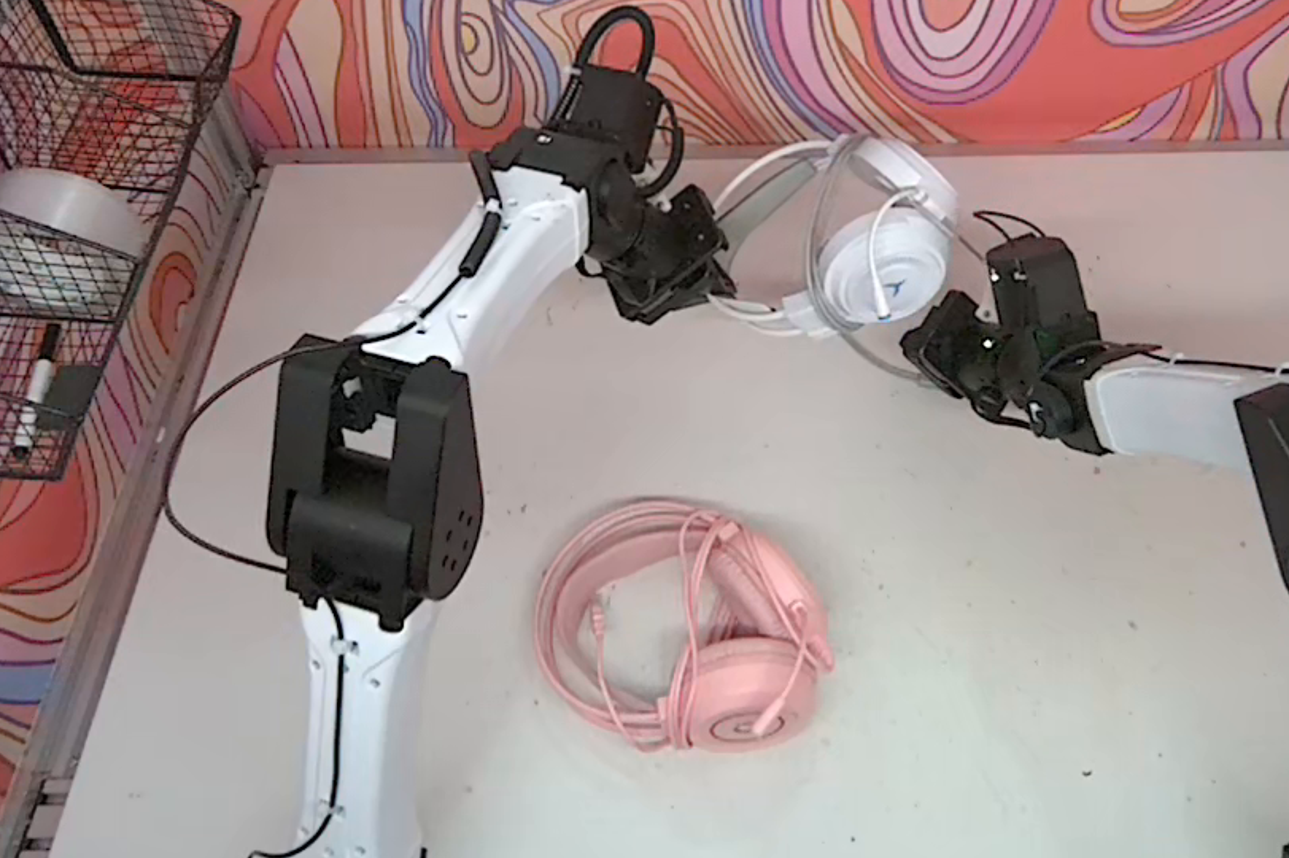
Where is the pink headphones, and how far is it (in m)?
(757, 666), 0.794 m
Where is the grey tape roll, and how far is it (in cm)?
(89, 213), 75.1 cm
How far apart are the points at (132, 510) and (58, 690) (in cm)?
15.4
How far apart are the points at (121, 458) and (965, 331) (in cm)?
74.6
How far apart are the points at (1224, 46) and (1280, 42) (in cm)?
5.9
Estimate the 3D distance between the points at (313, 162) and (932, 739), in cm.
86.8
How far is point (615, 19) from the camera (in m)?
0.846
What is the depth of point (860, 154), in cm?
89.1
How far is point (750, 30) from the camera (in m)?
1.180
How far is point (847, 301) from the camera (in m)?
0.855
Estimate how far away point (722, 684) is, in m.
0.788
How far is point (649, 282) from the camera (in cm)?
85.5
